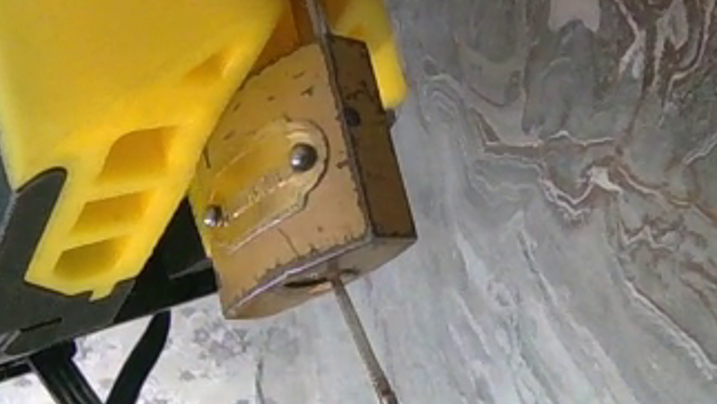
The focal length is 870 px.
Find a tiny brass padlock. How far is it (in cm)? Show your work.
Position in the image: (298, 189)
Opposite edges: (264, 69), (326, 289)
Apparent size = sqrt((326 - 264)**2 + (289 - 69)**2) = 229 px
Actual size ~ 2.7 cm
Distance from the camera = focal length * actual size / apparent size = 870 * 2.7 / 229 = 10.3 cm
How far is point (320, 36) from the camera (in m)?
0.100
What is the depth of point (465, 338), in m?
0.219
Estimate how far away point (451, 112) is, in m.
0.232
